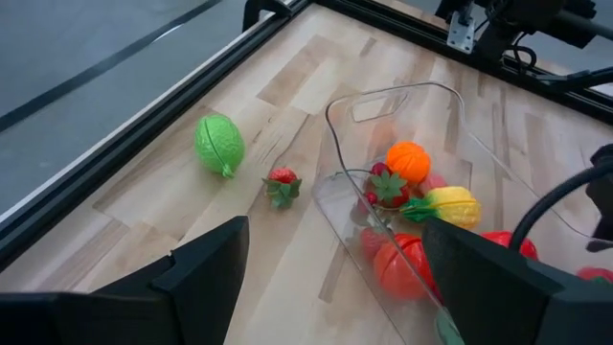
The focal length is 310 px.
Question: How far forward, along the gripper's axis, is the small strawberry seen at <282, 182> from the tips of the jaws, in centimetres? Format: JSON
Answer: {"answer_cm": 18.9}

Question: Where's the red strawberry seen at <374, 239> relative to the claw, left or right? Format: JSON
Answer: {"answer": "right"}

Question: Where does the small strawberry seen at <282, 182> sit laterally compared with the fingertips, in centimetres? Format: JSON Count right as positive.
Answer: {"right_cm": -3.8}

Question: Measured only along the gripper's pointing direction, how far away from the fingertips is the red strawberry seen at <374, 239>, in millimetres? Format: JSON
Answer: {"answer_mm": 157}

